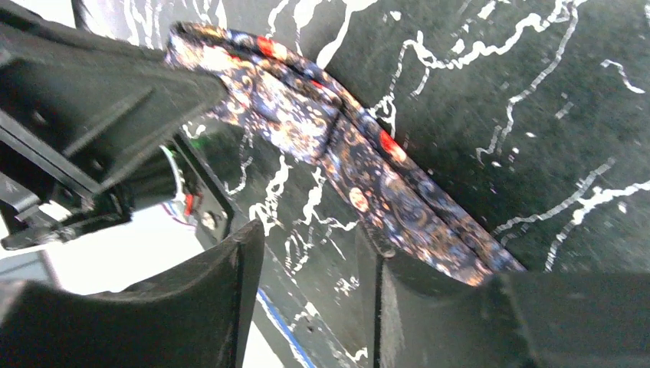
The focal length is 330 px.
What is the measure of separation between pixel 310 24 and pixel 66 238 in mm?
264

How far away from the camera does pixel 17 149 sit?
13.1 cm

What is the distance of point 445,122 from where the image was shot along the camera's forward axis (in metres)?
0.142

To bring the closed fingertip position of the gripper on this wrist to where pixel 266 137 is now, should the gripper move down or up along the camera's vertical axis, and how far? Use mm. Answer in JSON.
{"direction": "up", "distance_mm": 45}

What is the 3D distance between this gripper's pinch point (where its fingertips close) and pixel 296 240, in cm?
10.7

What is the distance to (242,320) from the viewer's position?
10.9cm

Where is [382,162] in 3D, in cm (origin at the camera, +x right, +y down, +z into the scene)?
(2.8, -1.2, 16.4)

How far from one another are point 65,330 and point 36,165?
0.465 feet

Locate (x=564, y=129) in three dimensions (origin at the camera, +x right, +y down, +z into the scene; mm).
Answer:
(82, -20, 113)

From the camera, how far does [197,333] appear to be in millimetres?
70

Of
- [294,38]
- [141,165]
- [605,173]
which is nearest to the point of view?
[605,173]

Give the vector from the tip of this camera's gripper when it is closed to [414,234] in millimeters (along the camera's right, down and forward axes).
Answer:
(50, 5, 10)

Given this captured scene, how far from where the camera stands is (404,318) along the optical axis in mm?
66

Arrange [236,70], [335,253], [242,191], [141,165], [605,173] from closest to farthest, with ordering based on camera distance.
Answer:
[605,173], [236,70], [335,253], [242,191], [141,165]

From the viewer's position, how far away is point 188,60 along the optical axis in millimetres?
159

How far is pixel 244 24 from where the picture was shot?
0.217 meters

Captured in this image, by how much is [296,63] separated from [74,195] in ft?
0.407

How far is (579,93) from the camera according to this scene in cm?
10.7

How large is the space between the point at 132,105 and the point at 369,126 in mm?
113

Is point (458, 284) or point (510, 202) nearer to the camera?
point (458, 284)

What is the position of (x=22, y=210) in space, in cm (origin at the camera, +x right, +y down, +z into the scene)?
(-12.6, 1.0, 13.7)

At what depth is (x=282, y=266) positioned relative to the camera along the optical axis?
282 mm

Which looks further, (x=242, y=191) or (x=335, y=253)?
(x=242, y=191)

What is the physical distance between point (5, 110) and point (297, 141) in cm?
11.8

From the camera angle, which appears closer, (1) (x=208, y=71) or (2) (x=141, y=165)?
(1) (x=208, y=71)

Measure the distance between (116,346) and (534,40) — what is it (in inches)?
5.52

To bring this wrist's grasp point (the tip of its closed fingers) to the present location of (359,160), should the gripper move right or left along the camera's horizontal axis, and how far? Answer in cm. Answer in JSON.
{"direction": "right", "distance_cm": 2.6}
